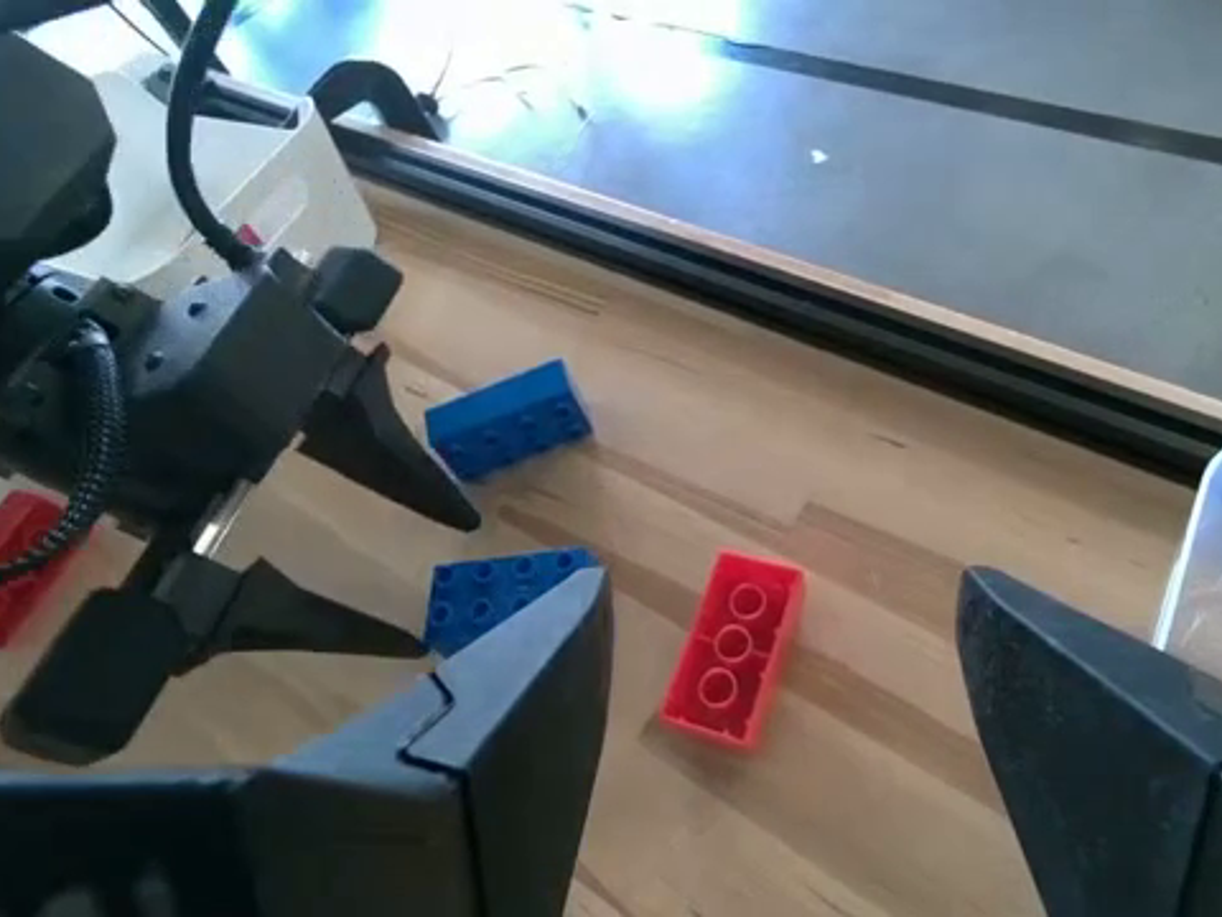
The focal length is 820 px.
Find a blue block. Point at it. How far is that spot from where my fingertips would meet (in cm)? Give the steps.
Where the fingertips would meet: at (798, 601), depth ≈ 10.9 cm
Blue block: at (515, 419), depth ≈ 35.1 cm
Ahead = object depth - fingertip depth = 35.1 - 10.9 = 24.2 cm
Right of the fingertips ≈ -9.7 cm
Down from the fingertips ≈ -3.7 cm
Total distance = sqrt(ahead^2 + right^2 + down^2) = sqrt(24.2^2 + (-9.7)^2 + (-3.7)^2) = 26.3 cm
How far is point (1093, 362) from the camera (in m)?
0.34
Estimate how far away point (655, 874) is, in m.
0.27
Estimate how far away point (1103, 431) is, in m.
0.32
